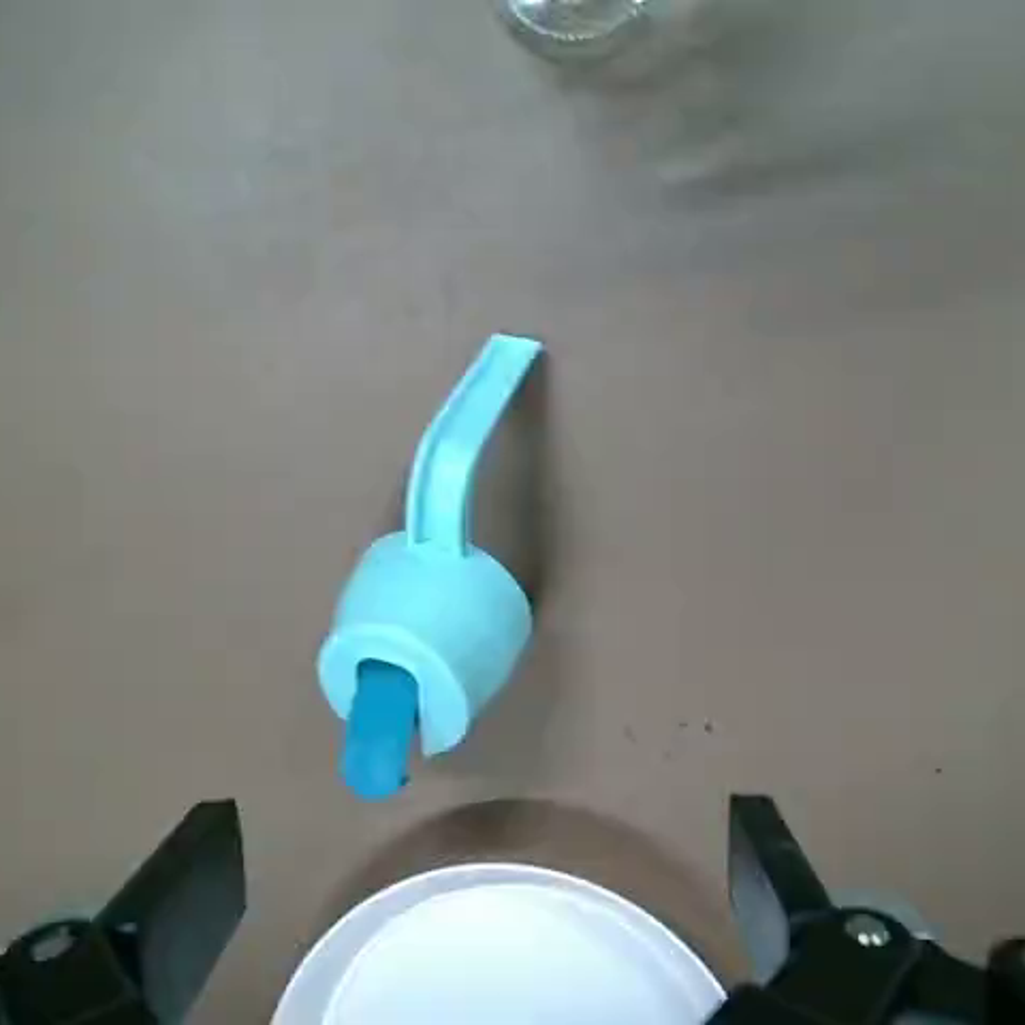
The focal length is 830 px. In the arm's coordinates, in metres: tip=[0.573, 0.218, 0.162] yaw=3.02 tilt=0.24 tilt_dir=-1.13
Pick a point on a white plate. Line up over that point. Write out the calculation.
White plate: pixel (464, 944)
Where the gripper would land: (570, 695)
Error right in the image ≈ -0.040 m
Error up in the image ≈ -0.092 m
Image right, in the arm's axes = (cos(yaw), sin(yaw)) = (cos(3.02), sin(3.02)) = (-0.993, 0.121)
Image up, in the arm's axes = (-sin(yaw), cos(yaw)) = (-0.121, -0.993)
Move = error right × image right + error up × image up = -0.040 × (-0.993, 0.121) + (-0.092) × (-0.121, -0.993) = (0.051, 0.087) m
Goal = tip + move = (0.573, 0.218) + (0.051, 0.087) = (0.624, 0.305) m
Distance to move = √(0.051² + 0.087²) = 0.101 m
Lined up before the move (within 0.02 m)? 0.101 ≥ 0.02, so no
